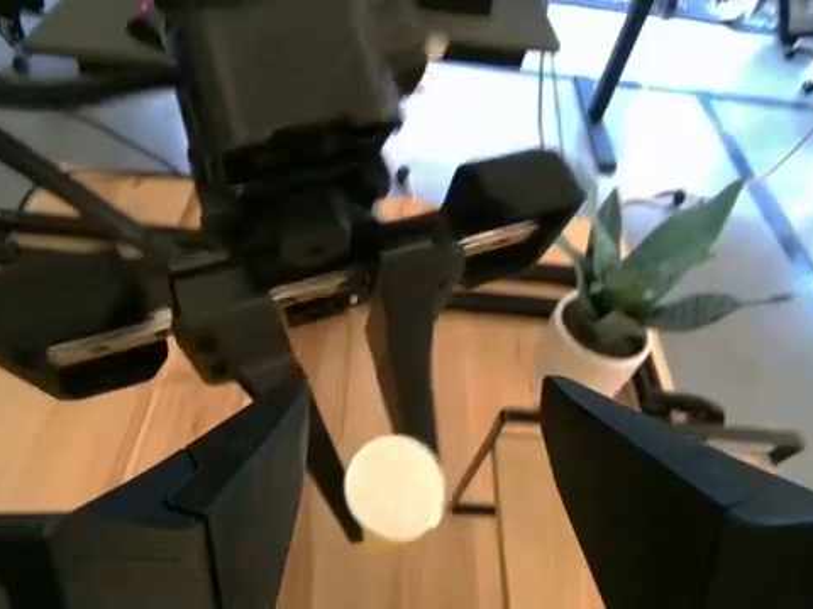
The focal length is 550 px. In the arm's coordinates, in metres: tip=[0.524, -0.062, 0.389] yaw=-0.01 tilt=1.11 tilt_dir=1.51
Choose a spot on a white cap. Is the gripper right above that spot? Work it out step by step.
White cap: at (395, 482)
Going straight down, the gripper lands at: (405, 490)
Gap right in the picture ≈ -0.003 m
Gap up in the picture ≈ 0.002 m
Picture right, in the arm's axes = (cos(yaw), sin(yaw)) = (cos(-0.01), sin(-0.01)) = (1.000, -0.010)
Picture up, in the arm's axes = (-sin(yaw), cos(yaw)) = (0.010, 1.000)
Move = gap right · picture right + gap up · picture up = -0.003 · (1.000, -0.010) + 0.002 · (0.010, 1.000) = (-0.003, 0.002) m
New position = tip + move = (0.524, -0.062) + (-0.003, 0.002) = (0.521, -0.060) m
Length of the move = √((-0.003)² + 0.002²) = 0.004 m
Lined up (within 0.02 m)? 0.004 < 0.02, so yes
